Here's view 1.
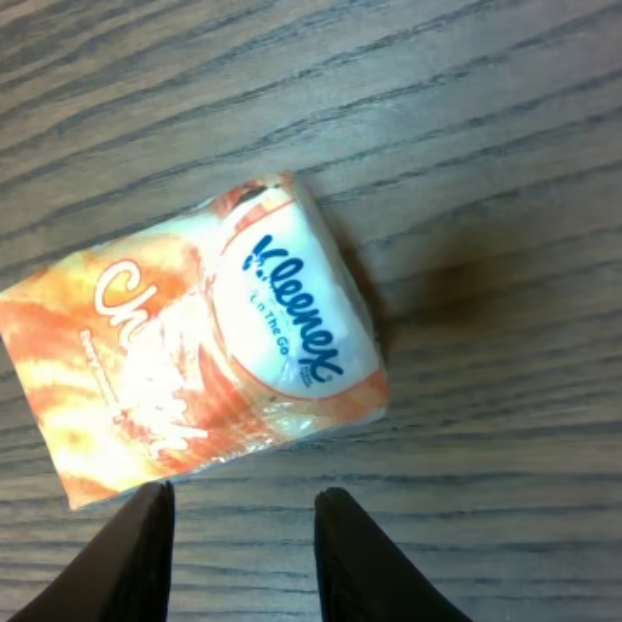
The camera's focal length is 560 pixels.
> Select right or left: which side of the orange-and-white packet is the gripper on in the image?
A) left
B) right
B)
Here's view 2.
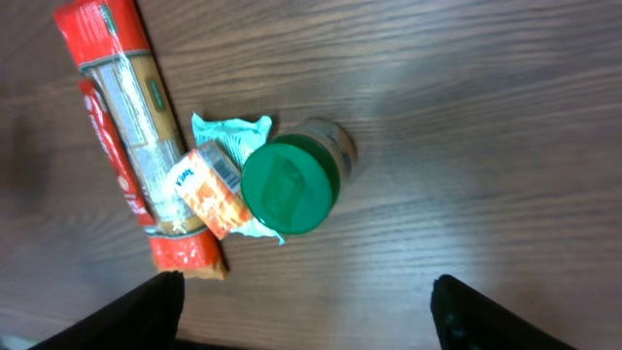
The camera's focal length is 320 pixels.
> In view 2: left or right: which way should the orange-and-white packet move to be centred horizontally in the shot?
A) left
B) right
B)
